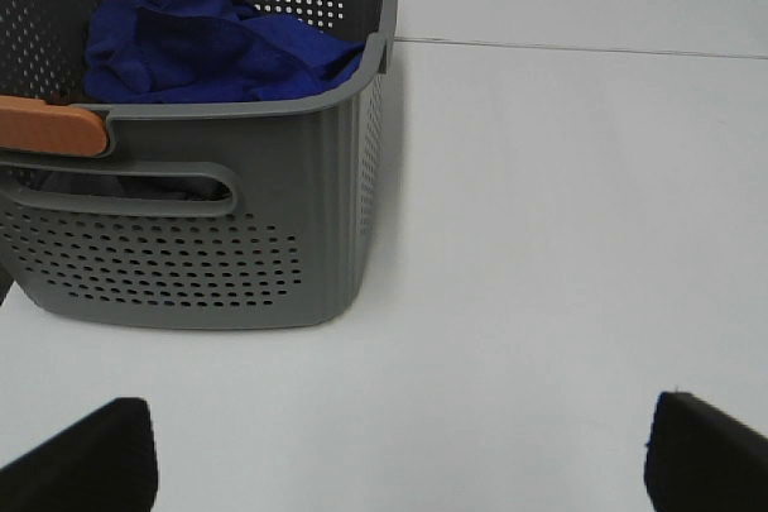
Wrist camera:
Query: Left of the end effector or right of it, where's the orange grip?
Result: Left.
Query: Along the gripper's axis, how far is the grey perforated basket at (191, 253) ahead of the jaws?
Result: 241 mm.
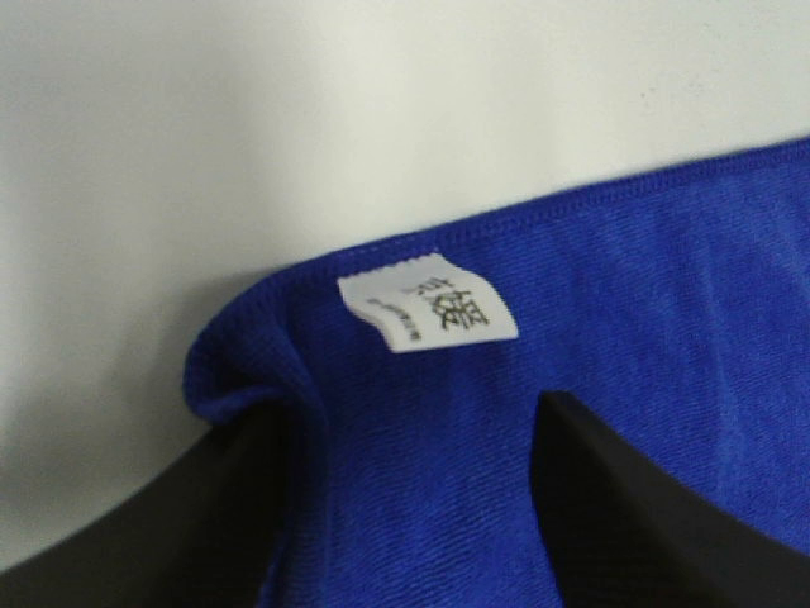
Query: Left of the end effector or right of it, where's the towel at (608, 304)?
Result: Right.
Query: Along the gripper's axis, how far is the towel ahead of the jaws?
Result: 45 mm.
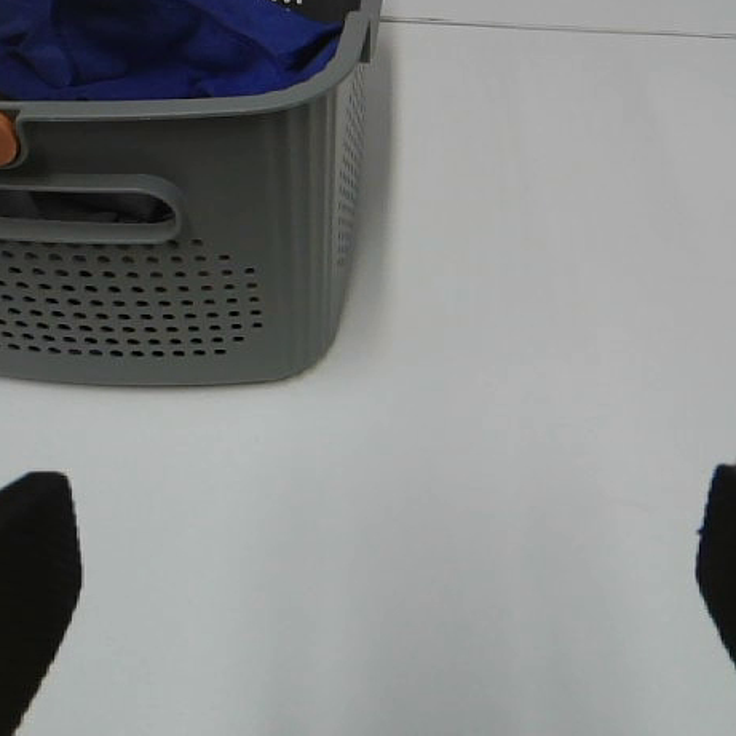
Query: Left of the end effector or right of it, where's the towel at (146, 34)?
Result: Left.
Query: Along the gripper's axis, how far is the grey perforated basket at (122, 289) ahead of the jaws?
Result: 241 mm.
